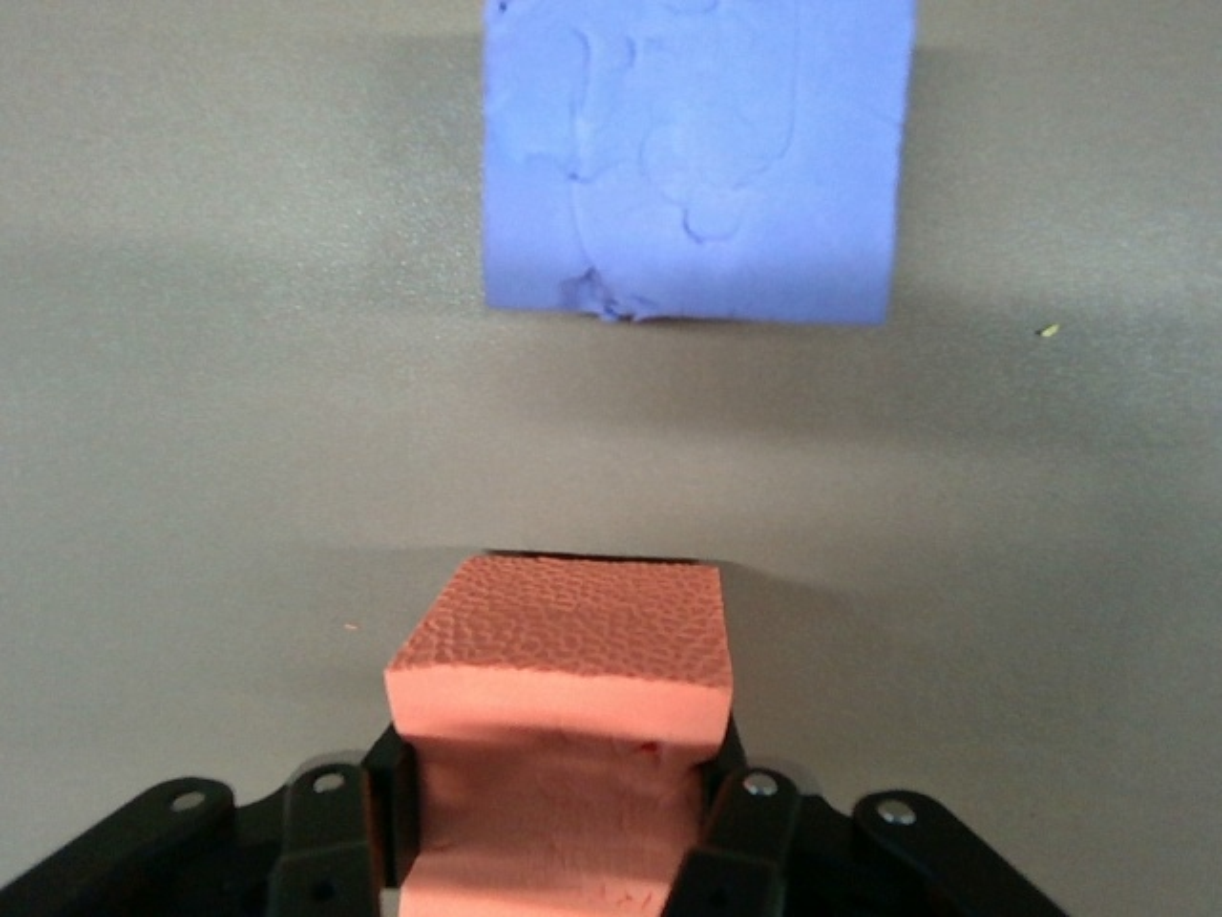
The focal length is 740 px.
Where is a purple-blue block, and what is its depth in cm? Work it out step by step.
Position in the image: (694, 153)
Endpoints: (484, 161), (898, 161)
Apparent size = 898 - 484 = 414 px
True size: about 6.1 cm
Depth = focal length * true size / apparent size = 740 * 6.1 / 414 = 10.9 cm
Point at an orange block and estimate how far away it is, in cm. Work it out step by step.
Position in the image: (558, 688)
Endpoints: (403, 736), (722, 736)
Apparent size = 722 - 403 = 319 px
True size: about 5.6 cm
Depth = focal length * true size / apparent size = 740 * 5.6 / 319 = 13.0 cm
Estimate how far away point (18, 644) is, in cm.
20.6
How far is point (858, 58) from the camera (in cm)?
10.3
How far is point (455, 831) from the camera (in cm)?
13.7
